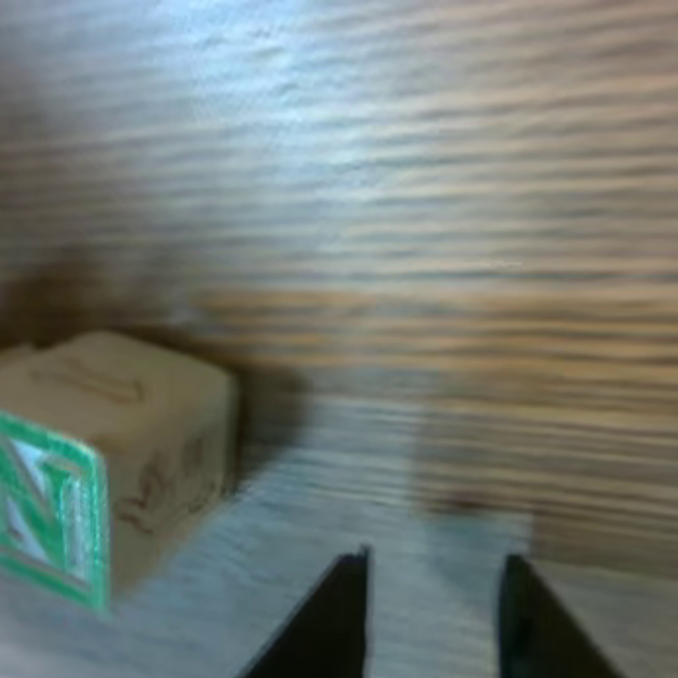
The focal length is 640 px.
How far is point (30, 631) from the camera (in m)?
0.15
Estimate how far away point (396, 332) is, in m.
0.10
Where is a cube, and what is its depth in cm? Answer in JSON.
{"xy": [89, 432], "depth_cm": 8.2}
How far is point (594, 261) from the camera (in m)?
0.08
